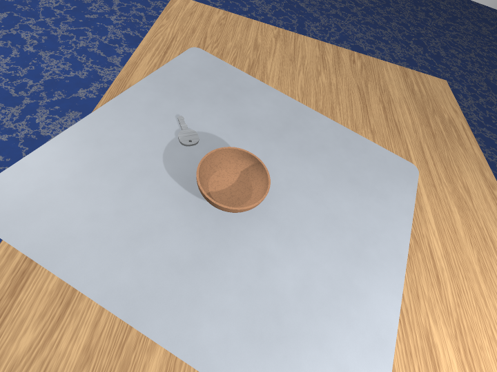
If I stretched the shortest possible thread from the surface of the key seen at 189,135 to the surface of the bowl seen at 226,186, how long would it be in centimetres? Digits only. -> 4.1
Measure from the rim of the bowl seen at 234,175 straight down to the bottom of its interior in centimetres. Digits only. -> 2.3
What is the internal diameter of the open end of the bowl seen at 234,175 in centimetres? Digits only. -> 7.8
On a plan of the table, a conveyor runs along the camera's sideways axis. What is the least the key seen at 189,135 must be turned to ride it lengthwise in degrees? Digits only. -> 67
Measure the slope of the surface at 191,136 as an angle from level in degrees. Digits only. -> 0
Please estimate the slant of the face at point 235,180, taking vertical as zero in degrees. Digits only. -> 90
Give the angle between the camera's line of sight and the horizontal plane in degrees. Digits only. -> 55
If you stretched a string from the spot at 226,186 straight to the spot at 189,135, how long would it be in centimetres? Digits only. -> 8.9
